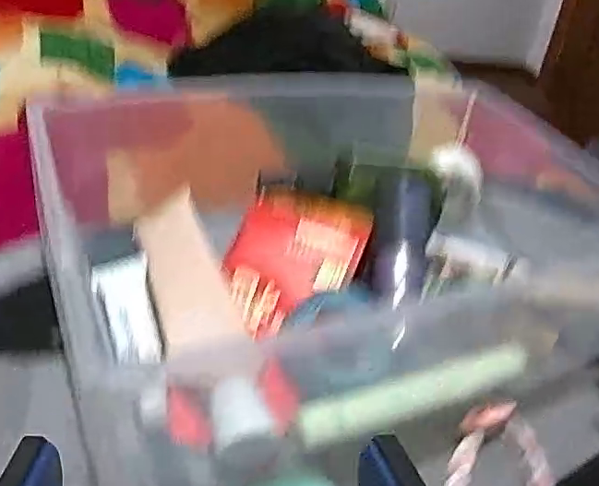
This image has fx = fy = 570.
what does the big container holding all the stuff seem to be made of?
it looks like clear plastic.
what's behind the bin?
there's a brightly coloured patterned fabric with something black on it.
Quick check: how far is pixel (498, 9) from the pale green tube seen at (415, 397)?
About 243.4 cm
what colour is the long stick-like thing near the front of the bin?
pale green
